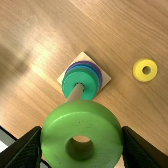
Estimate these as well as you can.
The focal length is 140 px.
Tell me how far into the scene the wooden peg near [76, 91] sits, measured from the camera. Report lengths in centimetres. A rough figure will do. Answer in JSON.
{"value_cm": 17}
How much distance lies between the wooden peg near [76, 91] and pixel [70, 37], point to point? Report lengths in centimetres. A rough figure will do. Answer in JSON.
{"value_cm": 16}
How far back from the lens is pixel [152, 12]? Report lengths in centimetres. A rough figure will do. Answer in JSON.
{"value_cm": 27}
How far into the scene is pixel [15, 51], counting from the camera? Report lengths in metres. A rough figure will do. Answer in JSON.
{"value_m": 0.31}
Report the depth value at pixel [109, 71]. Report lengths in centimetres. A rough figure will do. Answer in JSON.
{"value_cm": 30}
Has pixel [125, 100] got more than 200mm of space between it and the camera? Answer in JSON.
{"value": true}
